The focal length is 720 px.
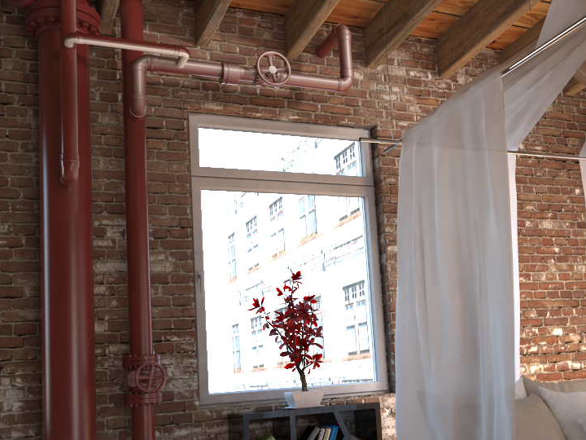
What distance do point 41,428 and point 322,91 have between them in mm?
2673

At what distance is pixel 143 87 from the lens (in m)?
3.99

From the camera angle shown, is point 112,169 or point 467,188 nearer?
point 467,188

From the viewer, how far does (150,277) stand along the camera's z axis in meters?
3.94

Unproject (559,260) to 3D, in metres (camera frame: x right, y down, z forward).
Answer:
(2.00, 0.30, 5.26)

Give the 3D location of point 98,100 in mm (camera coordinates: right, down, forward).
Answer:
(-1118, -678, 4289)

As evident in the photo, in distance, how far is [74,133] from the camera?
3718mm

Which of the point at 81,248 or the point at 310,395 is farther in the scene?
the point at 310,395

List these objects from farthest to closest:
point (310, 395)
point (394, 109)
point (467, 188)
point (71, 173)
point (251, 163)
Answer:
point (394, 109)
point (251, 163)
point (310, 395)
point (71, 173)
point (467, 188)

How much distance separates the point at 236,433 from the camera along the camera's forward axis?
3.95m

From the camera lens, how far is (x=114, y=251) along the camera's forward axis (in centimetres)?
411

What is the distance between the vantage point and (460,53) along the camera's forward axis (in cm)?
498

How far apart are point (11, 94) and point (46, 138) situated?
0.46 meters

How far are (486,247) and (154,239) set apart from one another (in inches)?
84.1

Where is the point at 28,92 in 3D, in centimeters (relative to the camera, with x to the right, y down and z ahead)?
(-146, -70, 416)

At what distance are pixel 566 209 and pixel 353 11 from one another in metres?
2.19

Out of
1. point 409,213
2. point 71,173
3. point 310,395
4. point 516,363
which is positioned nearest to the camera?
point 409,213

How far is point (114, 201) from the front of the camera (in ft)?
13.7

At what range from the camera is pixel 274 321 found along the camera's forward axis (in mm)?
4176

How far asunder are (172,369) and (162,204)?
3.16 feet

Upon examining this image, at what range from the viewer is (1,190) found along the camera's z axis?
3.98 m

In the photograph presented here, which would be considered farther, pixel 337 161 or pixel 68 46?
pixel 337 161

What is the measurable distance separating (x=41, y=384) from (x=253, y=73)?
6.79 ft
